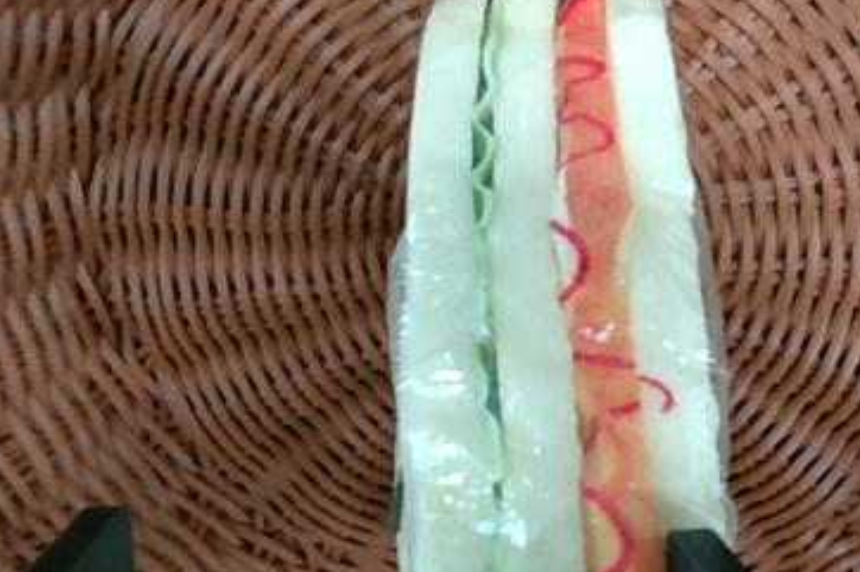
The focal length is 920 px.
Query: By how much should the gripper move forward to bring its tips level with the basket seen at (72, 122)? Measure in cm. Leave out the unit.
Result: 6.7
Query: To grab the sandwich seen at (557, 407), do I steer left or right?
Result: right
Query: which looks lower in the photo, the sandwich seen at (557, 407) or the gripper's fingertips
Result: The gripper's fingertips
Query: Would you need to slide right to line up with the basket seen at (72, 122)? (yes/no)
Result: No
